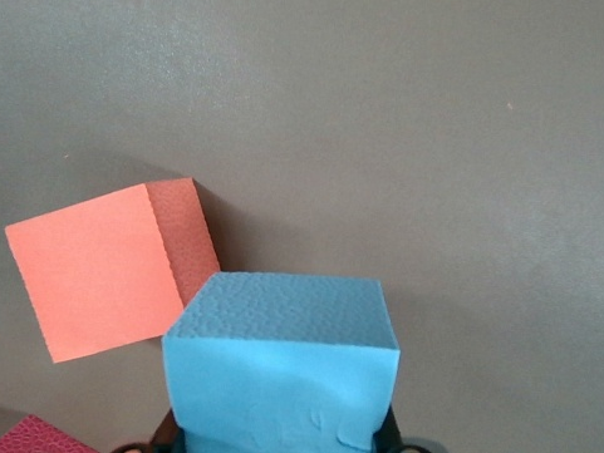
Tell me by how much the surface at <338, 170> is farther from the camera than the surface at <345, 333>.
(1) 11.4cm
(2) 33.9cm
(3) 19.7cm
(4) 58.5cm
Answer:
(1) 11.4cm
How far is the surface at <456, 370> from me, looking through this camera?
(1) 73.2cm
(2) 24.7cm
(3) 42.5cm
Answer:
(2) 24.7cm
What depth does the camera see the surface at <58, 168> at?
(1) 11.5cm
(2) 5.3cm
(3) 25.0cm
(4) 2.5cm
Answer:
(3) 25.0cm
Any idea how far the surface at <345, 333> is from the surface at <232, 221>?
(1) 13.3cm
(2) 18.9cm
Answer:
(1) 13.3cm
